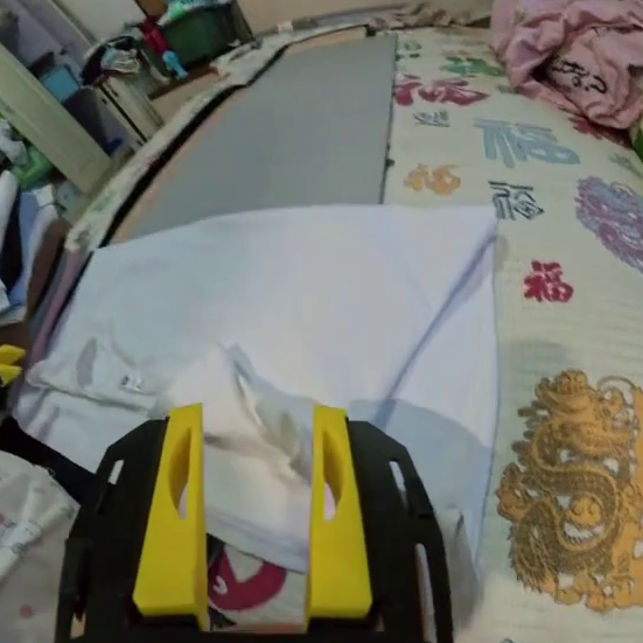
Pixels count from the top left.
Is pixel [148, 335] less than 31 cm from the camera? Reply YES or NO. NO
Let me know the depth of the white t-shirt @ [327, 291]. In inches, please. That's 20.0 in.
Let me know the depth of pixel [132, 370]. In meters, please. Depth: 0.550 m.
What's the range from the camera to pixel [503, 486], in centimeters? Close to 32.7 cm.
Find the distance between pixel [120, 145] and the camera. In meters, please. Maybe 3.834 m.
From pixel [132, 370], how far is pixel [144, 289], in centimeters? approx 20.7 cm
